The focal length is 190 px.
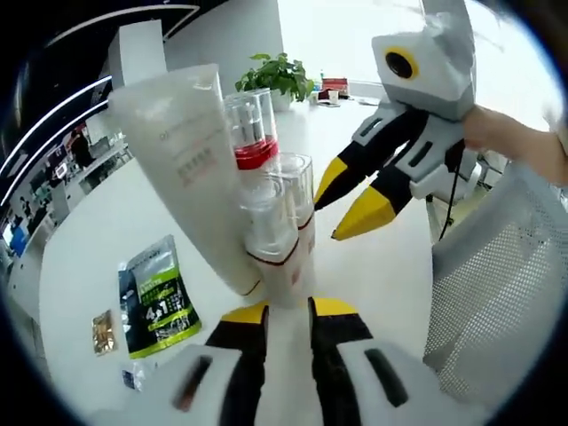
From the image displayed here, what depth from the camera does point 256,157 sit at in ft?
0.372

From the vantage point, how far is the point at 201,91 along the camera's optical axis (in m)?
0.070

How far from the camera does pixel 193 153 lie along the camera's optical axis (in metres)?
0.075

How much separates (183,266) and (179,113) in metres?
0.197

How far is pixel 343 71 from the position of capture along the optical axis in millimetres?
1672

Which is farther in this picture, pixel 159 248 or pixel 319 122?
pixel 319 122

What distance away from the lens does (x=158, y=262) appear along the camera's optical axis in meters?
0.208

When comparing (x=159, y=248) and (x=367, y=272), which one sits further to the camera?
(x=159, y=248)

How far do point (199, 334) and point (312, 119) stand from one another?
2.456ft

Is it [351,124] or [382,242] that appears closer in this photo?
[382,242]

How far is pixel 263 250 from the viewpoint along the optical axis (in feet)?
0.336

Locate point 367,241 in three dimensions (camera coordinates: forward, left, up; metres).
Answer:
(0.208, -0.096, -0.035)

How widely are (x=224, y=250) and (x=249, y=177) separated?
0.047 m

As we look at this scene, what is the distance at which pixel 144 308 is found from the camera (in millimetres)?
153

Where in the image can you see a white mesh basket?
(496, 302)

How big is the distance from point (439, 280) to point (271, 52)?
107.92 inches

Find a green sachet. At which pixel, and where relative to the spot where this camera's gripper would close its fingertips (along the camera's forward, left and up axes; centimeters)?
(159, 296), offset (4.3, 15.0, -5.0)

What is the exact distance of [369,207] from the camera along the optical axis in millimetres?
116

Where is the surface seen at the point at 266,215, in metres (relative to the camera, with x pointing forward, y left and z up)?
(0.090, 0.010, -0.001)
